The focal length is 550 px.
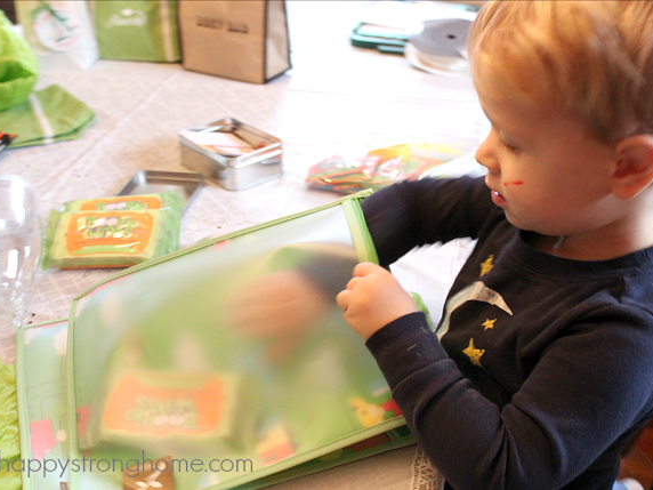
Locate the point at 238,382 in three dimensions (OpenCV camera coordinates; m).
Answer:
(-0.07, 0.12, 0.46)

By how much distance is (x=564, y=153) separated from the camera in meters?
0.35

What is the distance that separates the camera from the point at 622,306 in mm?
359

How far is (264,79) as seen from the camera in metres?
1.19

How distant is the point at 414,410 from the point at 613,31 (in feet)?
0.89

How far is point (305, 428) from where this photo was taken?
46 centimetres

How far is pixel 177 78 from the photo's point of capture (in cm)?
121

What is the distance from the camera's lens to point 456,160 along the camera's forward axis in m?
0.89

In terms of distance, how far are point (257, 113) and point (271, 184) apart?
0.26 meters

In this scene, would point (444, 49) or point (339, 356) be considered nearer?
point (339, 356)

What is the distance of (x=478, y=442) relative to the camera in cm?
37

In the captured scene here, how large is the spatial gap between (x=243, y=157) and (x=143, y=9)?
1.92 ft

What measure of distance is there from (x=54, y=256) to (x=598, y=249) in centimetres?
61

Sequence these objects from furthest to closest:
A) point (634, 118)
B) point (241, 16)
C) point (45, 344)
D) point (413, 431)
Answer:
1. point (241, 16)
2. point (45, 344)
3. point (413, 431)
4. point (634, 118)

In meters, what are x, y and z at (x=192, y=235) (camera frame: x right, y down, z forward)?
(-0.19, -0.01, 0.77)

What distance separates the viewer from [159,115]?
42.2 inches

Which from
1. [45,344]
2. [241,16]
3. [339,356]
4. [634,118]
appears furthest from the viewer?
[241,16]

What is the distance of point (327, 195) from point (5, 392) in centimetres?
52

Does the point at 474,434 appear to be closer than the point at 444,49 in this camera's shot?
Yes

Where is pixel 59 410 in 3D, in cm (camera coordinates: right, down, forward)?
(-24, 15, 49)

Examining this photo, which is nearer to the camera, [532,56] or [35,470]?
[532,56]

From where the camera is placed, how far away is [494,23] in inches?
14.2

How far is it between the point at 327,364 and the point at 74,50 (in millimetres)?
1037
